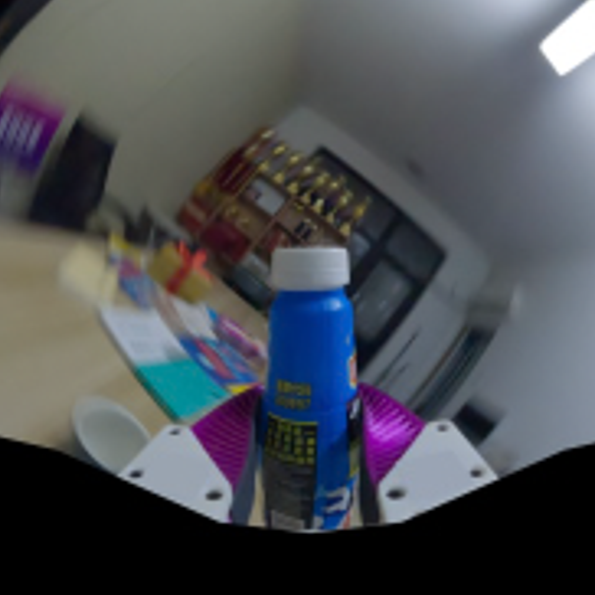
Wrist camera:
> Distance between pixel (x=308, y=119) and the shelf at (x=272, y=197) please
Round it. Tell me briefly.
Best guess: 4 feet.
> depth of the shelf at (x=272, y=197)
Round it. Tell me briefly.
About 11 feet.
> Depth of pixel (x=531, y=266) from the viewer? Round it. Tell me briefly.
9 feet, roughly.
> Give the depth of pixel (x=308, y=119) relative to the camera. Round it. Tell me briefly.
Roughly 11 feet from the viewpoint.
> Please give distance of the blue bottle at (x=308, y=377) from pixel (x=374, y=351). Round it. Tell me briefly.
Somewhere around 12 feet.
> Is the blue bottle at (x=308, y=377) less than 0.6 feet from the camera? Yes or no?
Yes.
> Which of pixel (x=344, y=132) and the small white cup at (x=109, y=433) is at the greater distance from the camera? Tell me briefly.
Pixel (x=344, y=132) is further away.
